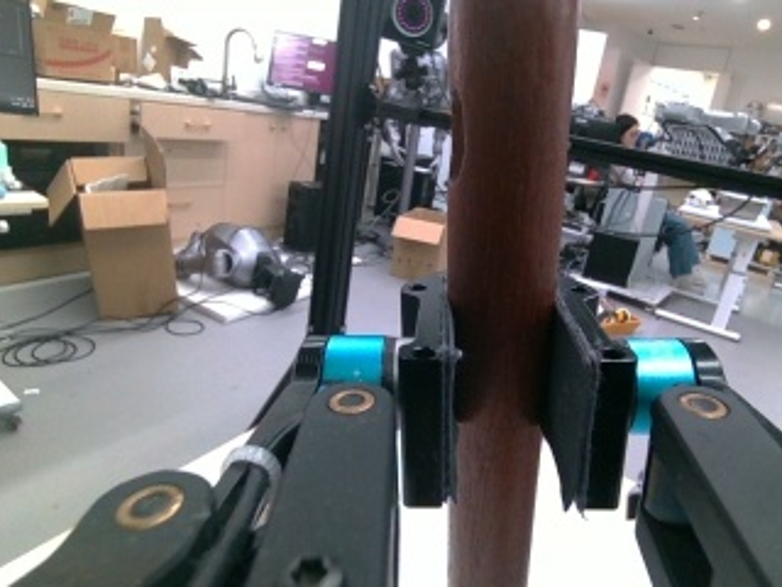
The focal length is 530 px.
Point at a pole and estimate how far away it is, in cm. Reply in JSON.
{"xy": [511, 35], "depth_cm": 7.8}
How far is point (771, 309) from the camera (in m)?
3.844
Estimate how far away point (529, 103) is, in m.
0.080
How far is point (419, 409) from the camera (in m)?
0.079
